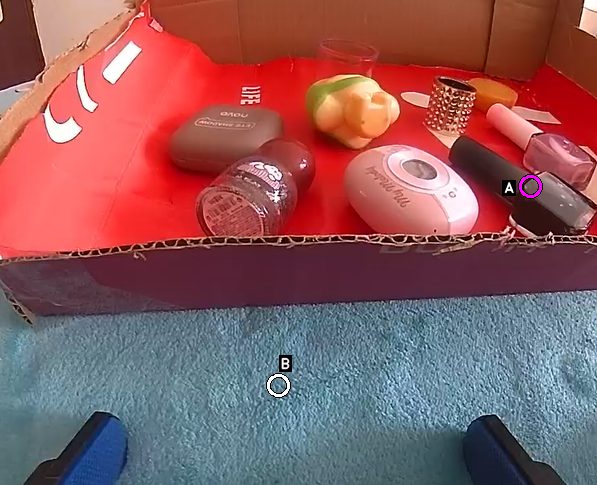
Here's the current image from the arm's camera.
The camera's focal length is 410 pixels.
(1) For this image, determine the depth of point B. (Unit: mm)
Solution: About 114 mm
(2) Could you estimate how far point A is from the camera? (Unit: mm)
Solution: About 157 mm
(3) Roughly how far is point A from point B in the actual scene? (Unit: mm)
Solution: About 133 mm
